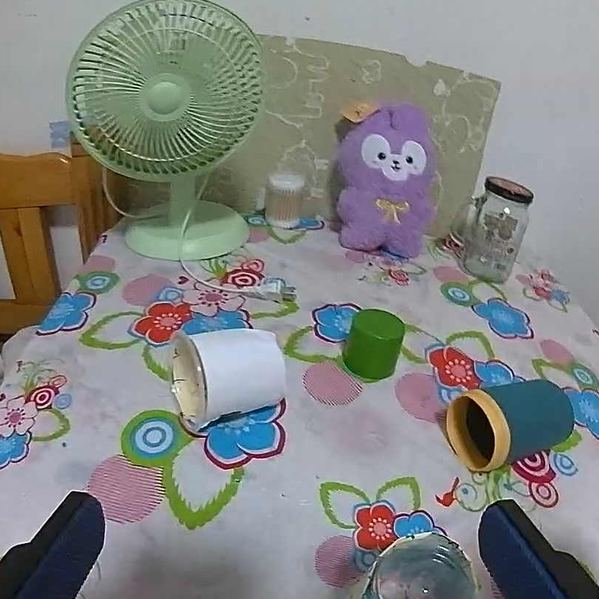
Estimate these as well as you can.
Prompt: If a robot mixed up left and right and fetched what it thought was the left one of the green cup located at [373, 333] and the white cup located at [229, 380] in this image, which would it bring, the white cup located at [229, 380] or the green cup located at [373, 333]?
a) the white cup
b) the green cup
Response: b

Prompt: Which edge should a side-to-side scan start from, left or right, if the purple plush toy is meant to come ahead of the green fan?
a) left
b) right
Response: b

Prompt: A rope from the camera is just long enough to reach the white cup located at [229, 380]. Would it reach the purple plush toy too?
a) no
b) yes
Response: a

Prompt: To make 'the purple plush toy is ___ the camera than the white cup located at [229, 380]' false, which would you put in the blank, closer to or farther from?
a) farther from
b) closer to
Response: b

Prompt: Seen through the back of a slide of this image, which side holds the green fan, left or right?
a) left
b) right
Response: b

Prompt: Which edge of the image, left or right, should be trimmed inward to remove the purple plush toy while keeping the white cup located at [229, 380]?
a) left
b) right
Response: b

